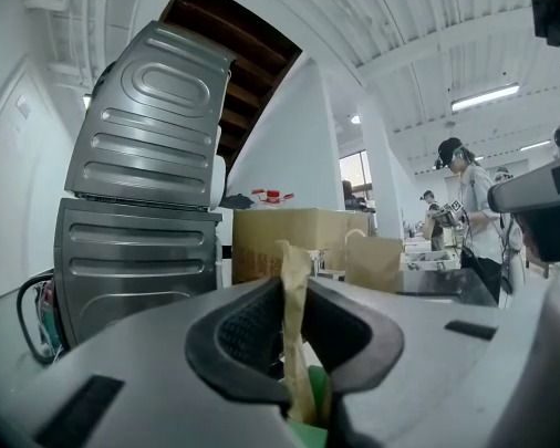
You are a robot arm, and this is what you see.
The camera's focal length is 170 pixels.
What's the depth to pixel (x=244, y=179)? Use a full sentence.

In camera coordinates, pixel (x=244, y=179) has a depth of 2073 millimeters.

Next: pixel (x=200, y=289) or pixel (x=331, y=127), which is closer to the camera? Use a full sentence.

The nearer to the camera, of pixel (x=200, y=289) and pixel (x=331, y=127), is pixel (x=200, y=289).

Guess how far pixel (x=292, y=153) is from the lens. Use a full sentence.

In this image, the depth of pixel (x=292, y=153) is roughly 1405 millimeters.

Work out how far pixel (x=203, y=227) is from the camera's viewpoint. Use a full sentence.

Measured from the camera, pixel (x=203, y=227) is 556 millimeters away.

